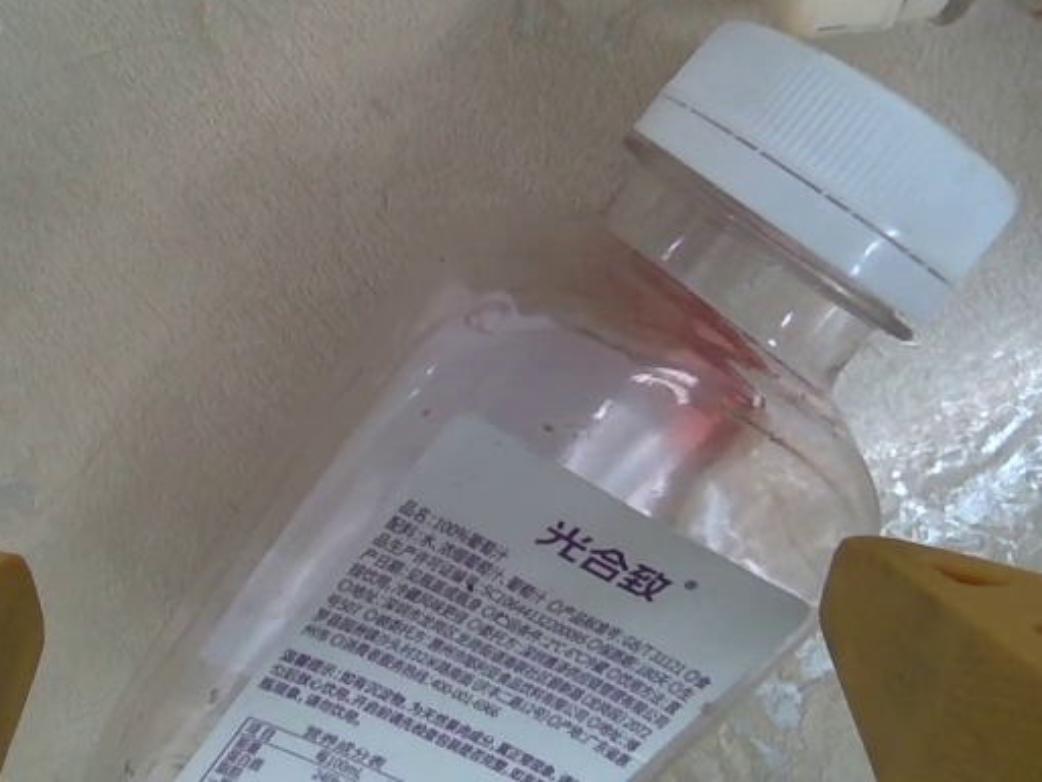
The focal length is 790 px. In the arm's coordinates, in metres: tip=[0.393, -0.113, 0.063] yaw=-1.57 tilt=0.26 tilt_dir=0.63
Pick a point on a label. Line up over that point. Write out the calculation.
Label: pixel (527, 630)
Where the gripper would land: (427, 562)
Error right in the picture ≈ 0.013 m
Error up in the picture ≈ -0.008 m
Picture right, in the arm's axes = (cos(yaw), sin(yaw)) = (cos(-1.57), sin(-1.57)) = (0.001, -1.000)
Picture up, in the arm's axes = (-sin(yaw), cos(yaw)) = (1.000, 0.001)
Move = error right × picture right + error up × picture up = 0.013 × (0.001, -1.000) + (-0.008) × (1.000, 0.001) = (-0.008, -0.013) m
New position = tip + move = (0.393, -0.113) + (-0.008, -0.013) = (0.385, -0.126) m
Distance to move = √((-0.008)² + (-0.013)²) = 0.015 m
Lined up before moving (within 0.02 m)? 0.015 < 0.02, so yes
